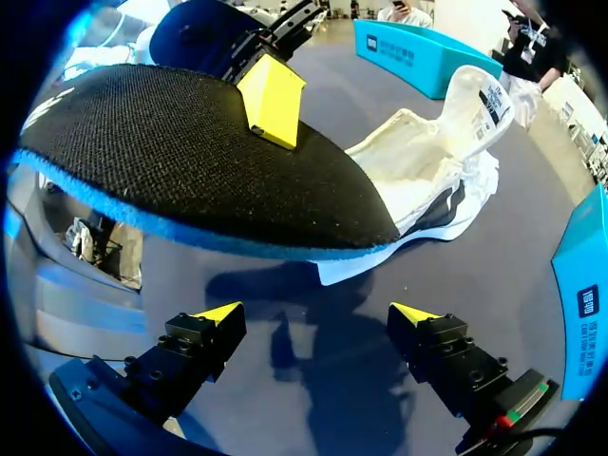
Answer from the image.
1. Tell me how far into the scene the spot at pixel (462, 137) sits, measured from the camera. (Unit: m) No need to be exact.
0.11 m
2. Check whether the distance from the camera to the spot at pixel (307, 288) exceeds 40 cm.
No
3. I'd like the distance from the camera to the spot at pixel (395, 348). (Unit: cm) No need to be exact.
16 cm
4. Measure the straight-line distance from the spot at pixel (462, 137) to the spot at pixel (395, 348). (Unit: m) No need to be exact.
0.20 m
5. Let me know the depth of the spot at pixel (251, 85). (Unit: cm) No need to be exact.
6 cm
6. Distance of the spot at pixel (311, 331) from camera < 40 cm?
Yes
